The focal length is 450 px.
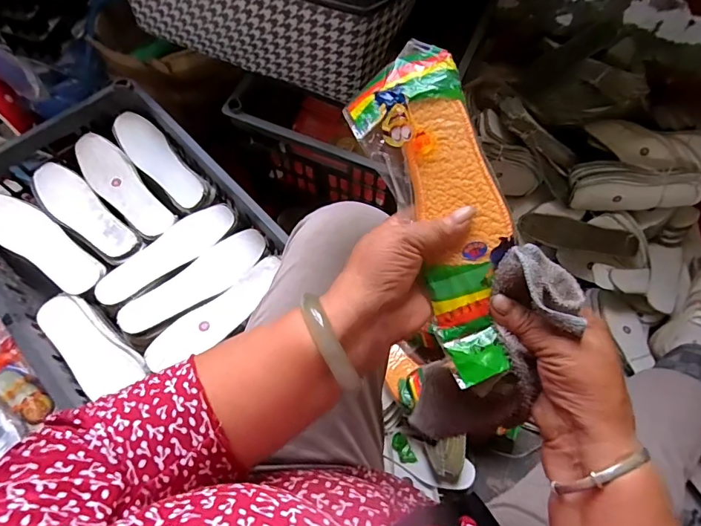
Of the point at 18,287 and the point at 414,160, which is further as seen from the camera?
the point at 18,287

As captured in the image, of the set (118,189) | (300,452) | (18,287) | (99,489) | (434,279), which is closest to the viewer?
(99,489)

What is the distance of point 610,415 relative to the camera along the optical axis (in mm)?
266

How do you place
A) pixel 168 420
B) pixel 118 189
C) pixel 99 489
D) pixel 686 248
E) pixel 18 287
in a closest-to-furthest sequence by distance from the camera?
pixel 99 489
pixel 168 420
pixel 18 287
pixel 118 189
pixel 686 248

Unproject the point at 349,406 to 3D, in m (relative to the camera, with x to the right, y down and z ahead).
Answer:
(-0.001, 0.135, 0.421)

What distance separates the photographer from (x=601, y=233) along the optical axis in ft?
2.79

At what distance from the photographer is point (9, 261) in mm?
703

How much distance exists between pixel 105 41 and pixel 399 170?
2.610 feet

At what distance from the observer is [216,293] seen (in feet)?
2.13

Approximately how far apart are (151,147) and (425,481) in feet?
2.35

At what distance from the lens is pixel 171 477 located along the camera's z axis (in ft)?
0.88

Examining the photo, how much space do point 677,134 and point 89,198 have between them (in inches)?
43.74

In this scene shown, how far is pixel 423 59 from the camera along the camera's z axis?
0.34 metres

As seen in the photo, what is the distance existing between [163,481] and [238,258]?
42.9cm

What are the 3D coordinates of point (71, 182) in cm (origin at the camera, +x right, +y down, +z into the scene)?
(-45.6, -13.2, 73.9)

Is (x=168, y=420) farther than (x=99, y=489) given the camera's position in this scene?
Yes

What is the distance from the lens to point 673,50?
37.82 inches

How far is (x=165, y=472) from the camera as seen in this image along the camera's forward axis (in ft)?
0.88

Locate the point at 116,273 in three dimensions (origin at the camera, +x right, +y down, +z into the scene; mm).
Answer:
(-349, 16, 674)

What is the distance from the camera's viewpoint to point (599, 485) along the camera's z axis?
0.842ft

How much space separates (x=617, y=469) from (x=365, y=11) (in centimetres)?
58.9

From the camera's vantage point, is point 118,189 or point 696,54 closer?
point 118,189

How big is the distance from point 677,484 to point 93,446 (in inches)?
24.54
